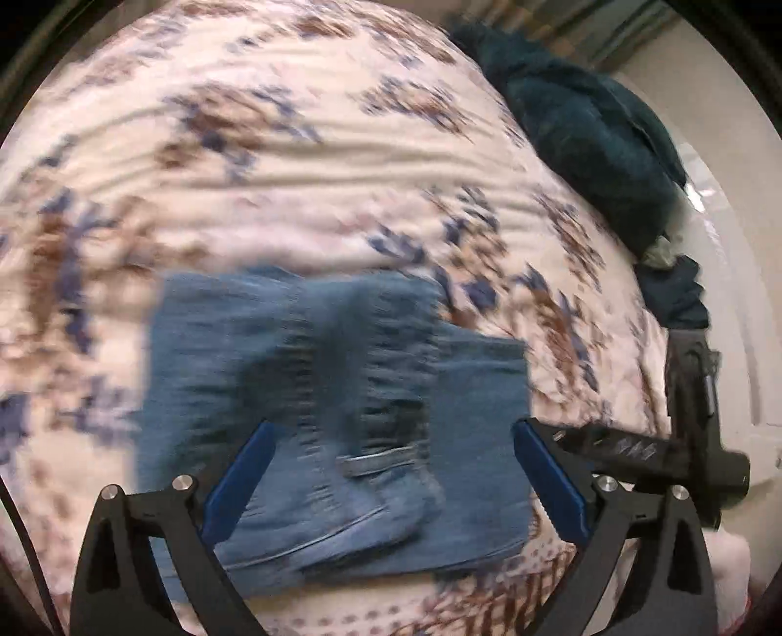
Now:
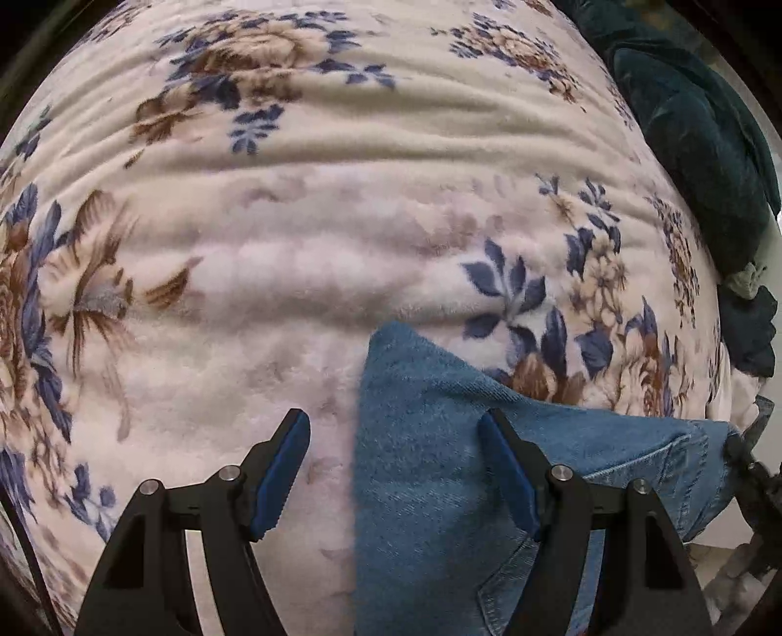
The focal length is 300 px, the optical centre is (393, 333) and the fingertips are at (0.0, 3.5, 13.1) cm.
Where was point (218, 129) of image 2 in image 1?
[215, 165]
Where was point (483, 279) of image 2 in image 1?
[379, 246]
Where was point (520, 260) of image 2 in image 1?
[404, 235]
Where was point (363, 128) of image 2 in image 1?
[302, 167]
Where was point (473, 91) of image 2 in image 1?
[374, 139]
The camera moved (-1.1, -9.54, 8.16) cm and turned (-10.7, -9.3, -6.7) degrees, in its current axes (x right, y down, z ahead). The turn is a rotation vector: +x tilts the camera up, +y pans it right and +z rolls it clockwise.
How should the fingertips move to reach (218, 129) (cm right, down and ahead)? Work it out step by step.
Same point in image 1: (215, 165)
Lens distortion: too large to triangulate
Depth ≈ 12.1 cm
Right of the camera ≈ -10.2 cm
Down from the camera ≈ -11.8 cm
Offset = (right, down, depth) - fingertips = (-10.2, -11.8, 12.1) - (0.0, 3.5, 13.1) = (-10.2, -15.3, -1.0) cm
Is that point where the fingertips would close? no
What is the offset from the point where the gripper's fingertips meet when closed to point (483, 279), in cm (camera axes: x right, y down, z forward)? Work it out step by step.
Same point in image 1: (379, 246)
Lens distortion: small
Corrected for the turn = (379, 246) rotated by (10.7, 9.3, 6.7) degrees = (443, 182)
Disparity in y = 182 - 279 = -97 px
Pixels from centre = 182 - 333 = -151 px
Depth = (focal length × move down - pixels from centre × move ahead) / disparity = (300 × (-9.54) - (-151) × 8.16) / (-97) = (-2862 - (-1232.16)) / (-97) = -1629.84 / (-97) = 16.8 cm
Right of the camera ≈ 5.2 cm
Down from the camera ≈ -3.1 cm
Offset = (right, down, depth) - fingertips = (5.2, -3.1, 16.8) - (0.0, 3.5, 13.1) = (5.2, -6.6, 3.7) cm
Is that point where the fingertips would close? no
